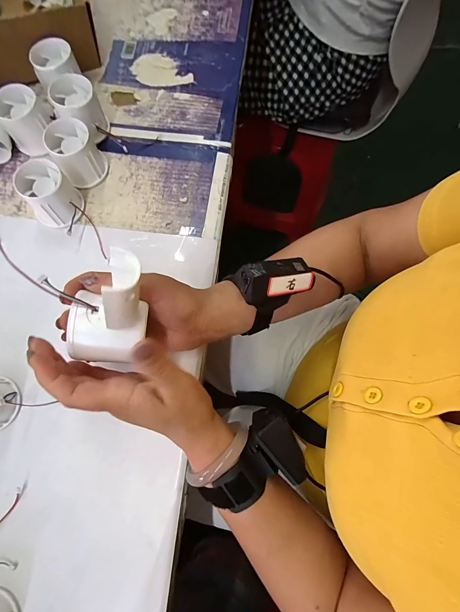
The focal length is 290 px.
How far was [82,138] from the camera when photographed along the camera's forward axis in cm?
35.0

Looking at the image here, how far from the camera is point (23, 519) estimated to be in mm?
265

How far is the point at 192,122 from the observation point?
1.333 ft

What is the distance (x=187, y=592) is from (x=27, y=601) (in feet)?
1.26

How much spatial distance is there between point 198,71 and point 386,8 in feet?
1.22

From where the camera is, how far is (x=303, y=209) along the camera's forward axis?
104.8 cm

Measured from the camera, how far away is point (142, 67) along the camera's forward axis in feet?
1.42

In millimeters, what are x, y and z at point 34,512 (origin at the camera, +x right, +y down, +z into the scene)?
(-198, 209, 268)

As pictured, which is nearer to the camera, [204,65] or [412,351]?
[412,351]

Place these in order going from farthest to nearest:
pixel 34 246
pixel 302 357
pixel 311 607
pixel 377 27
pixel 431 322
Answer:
pixel 377 27 > pixel 302 357 > pixel 34 246 > pixel 311 607 > pixel 431 322

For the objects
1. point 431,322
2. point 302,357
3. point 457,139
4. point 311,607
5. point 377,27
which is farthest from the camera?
point 457,139

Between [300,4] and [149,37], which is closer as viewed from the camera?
[149,37]

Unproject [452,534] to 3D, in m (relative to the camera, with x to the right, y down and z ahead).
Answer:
(0.117, 0.121, 0.151)

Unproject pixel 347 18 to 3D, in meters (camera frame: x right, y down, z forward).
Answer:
(0.203, -0.499, 0.567)

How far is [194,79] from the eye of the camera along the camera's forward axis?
428mm

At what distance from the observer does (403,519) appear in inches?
6.77

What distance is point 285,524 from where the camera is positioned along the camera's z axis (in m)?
0.24

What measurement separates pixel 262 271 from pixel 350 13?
0.60m

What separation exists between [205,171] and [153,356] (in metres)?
0.28

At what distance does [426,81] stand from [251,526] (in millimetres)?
1882

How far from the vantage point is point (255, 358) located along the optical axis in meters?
0.47

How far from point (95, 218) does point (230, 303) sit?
8.35 inches

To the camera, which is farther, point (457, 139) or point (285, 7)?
point (457, 139)
